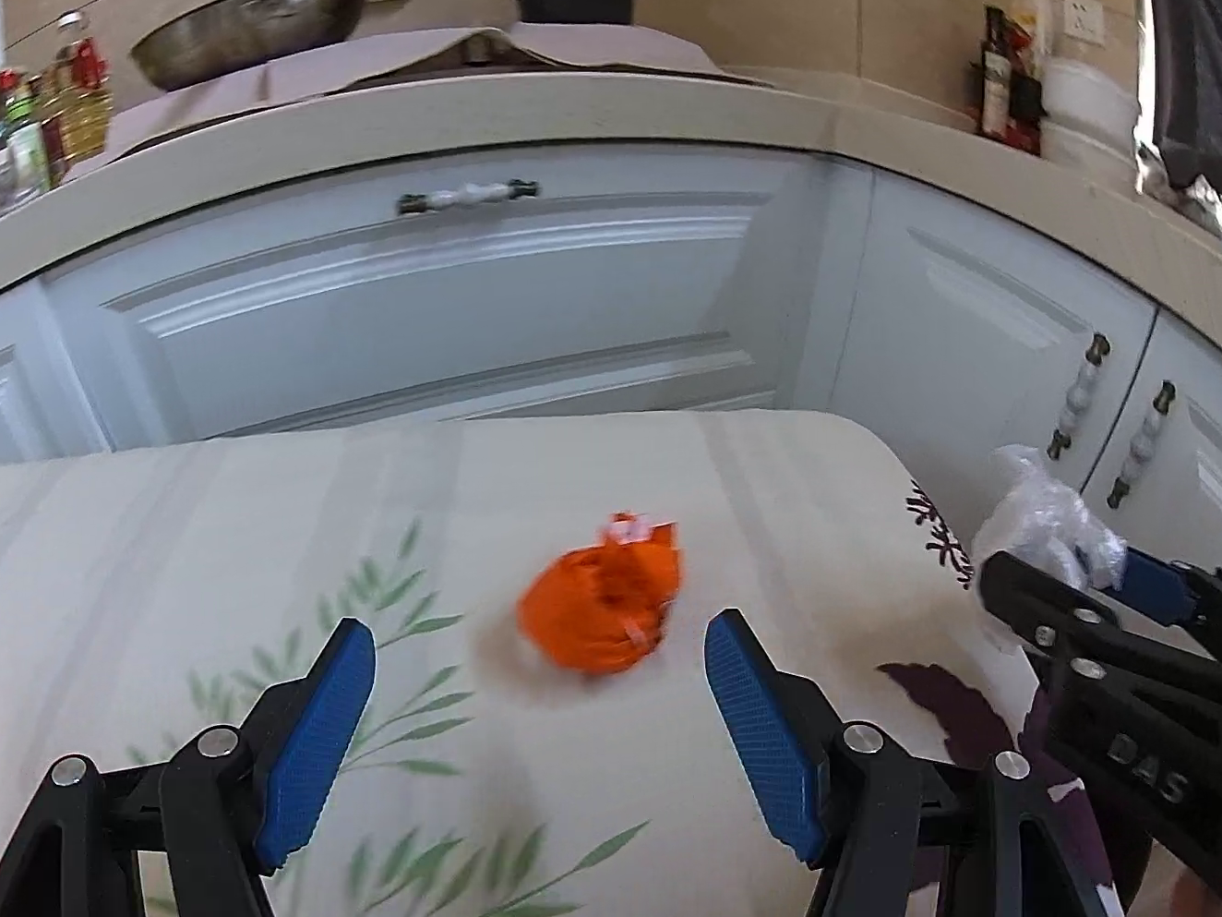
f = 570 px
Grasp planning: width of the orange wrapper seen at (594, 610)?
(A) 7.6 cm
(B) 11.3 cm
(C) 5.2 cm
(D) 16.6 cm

C

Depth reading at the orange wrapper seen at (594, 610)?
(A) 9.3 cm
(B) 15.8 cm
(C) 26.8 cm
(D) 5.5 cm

B

